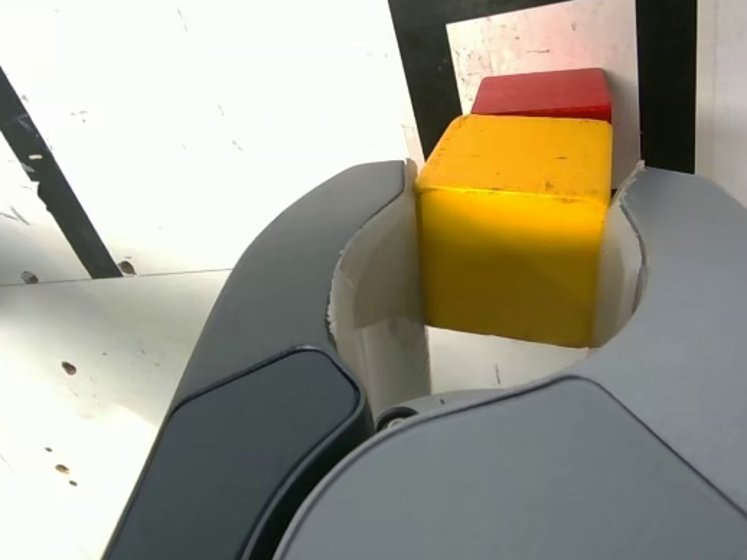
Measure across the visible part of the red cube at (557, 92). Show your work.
True span ~ 4.3 cm
Edge pixels: (479, 88), (611, 95)
Span in pixels = sqrt((611 - 479)**2 + (95 - 88)**2) = 132 px
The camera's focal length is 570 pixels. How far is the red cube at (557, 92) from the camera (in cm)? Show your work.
Depth = focal length * true span / span in pixels = 570 * 4.3 / 132 = 18.6 cm
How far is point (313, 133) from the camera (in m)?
0.223
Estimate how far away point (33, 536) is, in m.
0.464
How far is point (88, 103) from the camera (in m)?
0.235
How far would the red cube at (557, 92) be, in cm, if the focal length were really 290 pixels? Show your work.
Depth = focal length * true span / span in pixels = 290 * 4.3 / 132 = 9.4 cm
